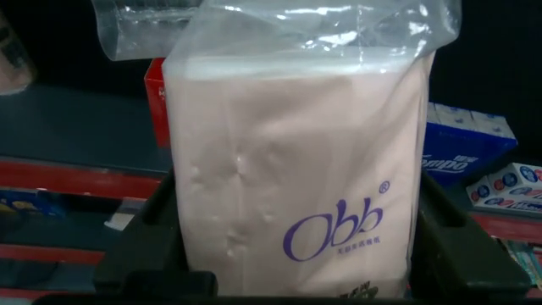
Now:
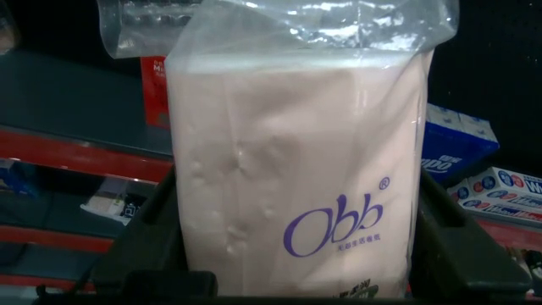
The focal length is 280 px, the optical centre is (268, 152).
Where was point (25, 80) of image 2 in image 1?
[43, 113]
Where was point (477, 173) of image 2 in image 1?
[497, 170]
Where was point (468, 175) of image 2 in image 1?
[488, 173]
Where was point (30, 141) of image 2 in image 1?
[51, 172]
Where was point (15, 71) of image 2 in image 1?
[34, 105]
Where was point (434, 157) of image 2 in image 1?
[449, 157]
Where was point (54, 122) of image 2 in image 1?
[71, 151]
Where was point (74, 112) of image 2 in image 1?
[89, 140]
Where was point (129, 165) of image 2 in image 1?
[143, 187]
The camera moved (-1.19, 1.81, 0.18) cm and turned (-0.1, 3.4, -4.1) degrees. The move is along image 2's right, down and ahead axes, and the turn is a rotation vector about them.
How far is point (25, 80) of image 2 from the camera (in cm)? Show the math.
Match in image 1: (43, 113)
Lens distortion: small
With the camera's turn undone = (43, 113) rotated by (0.1, -3.4, 4.1) degrees = (18, 93)
Shift in y = 93 - 80 = 13 px
Pixels from centre = 93 - 152 = -59 px
Depth = (focal length × move down - pixels from centre × move ahead) / shift = (280 × 1.81 - (-59) × 0.18) / 13 = (506.8 - (-10.62)) / 13 = 517.42 / 13 = 39.8 cm
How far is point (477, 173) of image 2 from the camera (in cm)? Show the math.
Match in image 1: (497, 170)
Lens distortion: small
With the camera's turn undone = (497, 170) rotated by (0.1, -3.4, 4.1) degrees = (469, 184)
Shift in y = 184 - 173 = 11 px
Pixels from centre = 184 - 152 = 32 px
Depth = (focal length × move down - pixels from centre × move ahead) / shift = (280 × 1.81 - 32 × 0.18) / 11 = (506.8 - 5.76) / 11 = 501.04 / 11 = 45.5 cm
